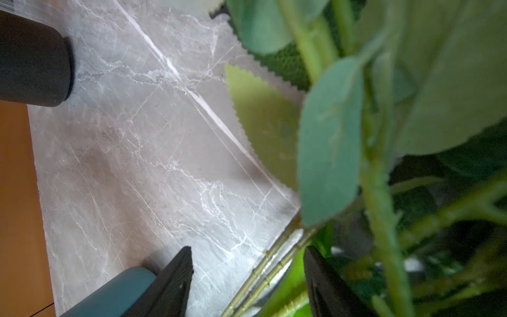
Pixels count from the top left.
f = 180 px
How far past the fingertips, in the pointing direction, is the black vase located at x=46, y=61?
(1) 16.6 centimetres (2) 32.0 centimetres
(1) 16.6 centimetres
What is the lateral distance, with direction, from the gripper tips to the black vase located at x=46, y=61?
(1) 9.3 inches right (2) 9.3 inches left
(2) 9.3 inches left
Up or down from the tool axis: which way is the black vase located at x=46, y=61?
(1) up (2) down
(1) up
